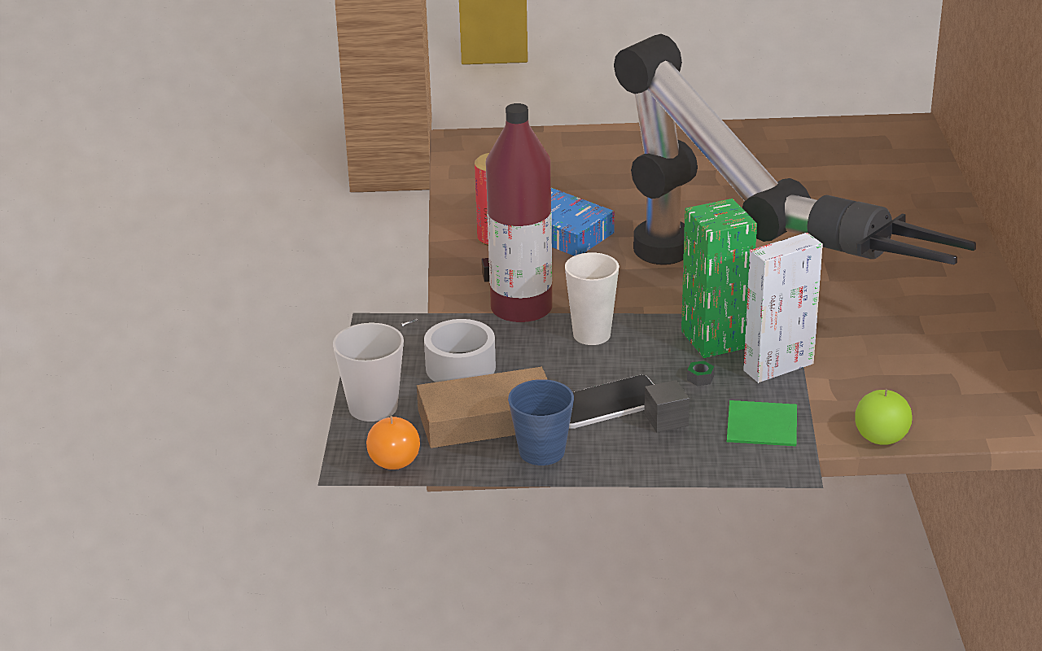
Query: Depth estimate for point (770, 236), please. Tell me briefly.
Result: Its depth is about 8.4 ft.
Query: How far away does the nut at (700, 373) sit from the point where this was shot? Tell me briefly.
Result: Close to 8.3 ft.
Query: Seen from the camera, which is farther off, the box at (470, 407) or point (942, 515)? Tell me briefly.
Result: Point (942, 515) is deeper.
